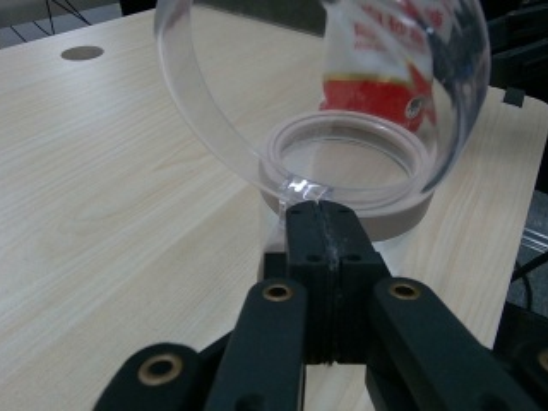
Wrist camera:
From the camera, the spot at pixel 67,204 is more distant than the spot at pixel 117,355 by 7.6 cm.
Checking the spot at pixel 9,213 against the spot at pixel 158,333, the one with less depth is the spot at pixel 158,333.
Given the spot at pixel 172,268 and the spot at pixel 528,249, the farther one from the lens is the spot at pixel 528,249.
The photo places the spot at pixel 542,309 at a depth of 91.7 cm.
